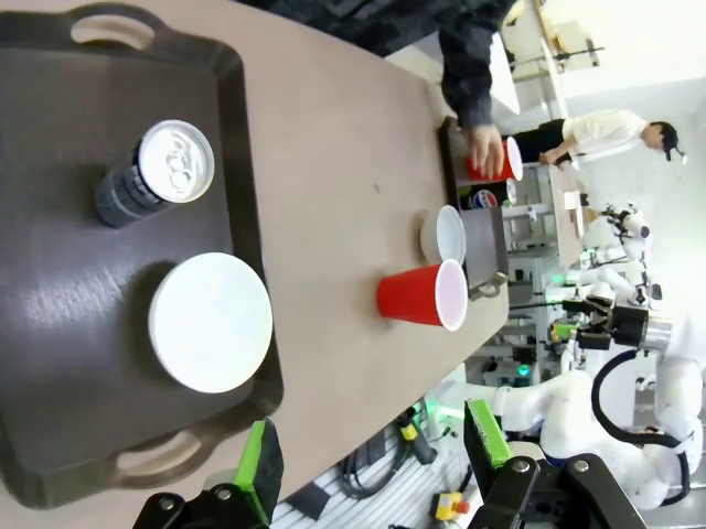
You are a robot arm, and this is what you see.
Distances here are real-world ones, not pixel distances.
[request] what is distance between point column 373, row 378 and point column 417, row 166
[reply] about 39.1 centimeters
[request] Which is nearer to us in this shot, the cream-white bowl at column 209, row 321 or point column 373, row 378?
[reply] the cream-white bowl at column 209, row 321
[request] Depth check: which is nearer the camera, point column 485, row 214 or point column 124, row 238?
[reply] point column 124, row 238
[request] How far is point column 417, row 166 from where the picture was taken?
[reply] about 71.8 centimeters
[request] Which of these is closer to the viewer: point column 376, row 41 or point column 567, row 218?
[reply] point column 376, row 41
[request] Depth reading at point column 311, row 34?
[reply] about 51.1 centimeters
